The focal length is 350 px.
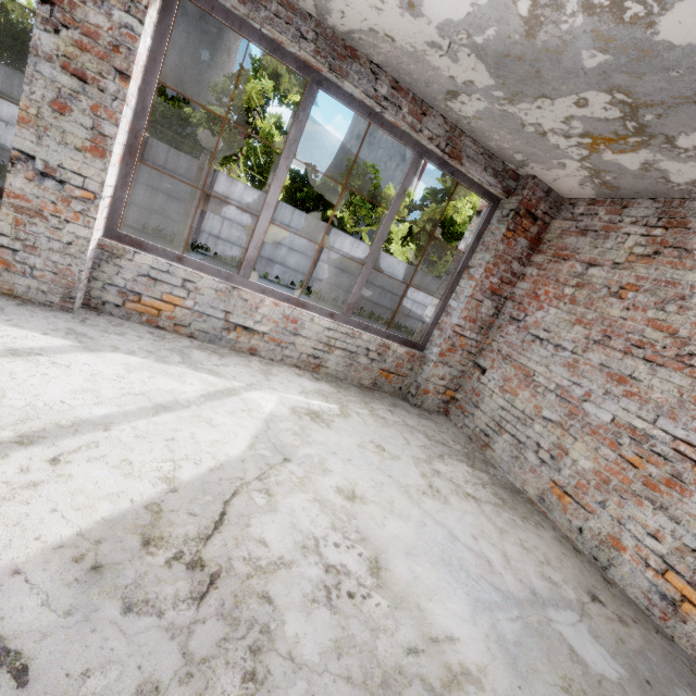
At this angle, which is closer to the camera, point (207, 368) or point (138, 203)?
point (207, 368)

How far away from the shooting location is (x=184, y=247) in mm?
15961

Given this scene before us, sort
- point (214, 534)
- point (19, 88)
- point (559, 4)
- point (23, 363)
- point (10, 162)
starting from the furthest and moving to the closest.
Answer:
point (19, 88), point (10, 162), point (23, 363), point (559, 4), point (214, 534)

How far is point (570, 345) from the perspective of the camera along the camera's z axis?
147 inches

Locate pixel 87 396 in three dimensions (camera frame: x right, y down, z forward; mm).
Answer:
(-1664, 309, 2223)

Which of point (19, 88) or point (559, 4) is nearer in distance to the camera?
point (559, 4)

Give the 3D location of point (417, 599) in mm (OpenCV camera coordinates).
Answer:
(368, 1341, 1854)

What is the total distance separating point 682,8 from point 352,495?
3.22 meters

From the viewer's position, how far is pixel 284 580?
64.4 inches

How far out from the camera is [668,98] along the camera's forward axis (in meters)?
2.24

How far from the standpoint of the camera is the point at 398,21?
8.68 feet

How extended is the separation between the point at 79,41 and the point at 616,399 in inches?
205

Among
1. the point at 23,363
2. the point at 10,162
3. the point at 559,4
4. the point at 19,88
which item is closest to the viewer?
the point at 559,4

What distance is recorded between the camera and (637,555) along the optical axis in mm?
2773

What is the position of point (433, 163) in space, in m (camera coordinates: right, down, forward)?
(0.98, -2.11, 3.98)

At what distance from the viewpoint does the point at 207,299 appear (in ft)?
11.9

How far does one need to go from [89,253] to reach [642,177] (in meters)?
5.02

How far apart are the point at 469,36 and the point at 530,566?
385 centimetres

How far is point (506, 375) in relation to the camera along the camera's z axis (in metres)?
4.32

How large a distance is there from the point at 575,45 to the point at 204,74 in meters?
87.4

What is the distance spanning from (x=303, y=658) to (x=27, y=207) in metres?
3.61

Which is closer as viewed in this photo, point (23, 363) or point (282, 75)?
point (23, 363)

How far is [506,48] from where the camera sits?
2436 mm
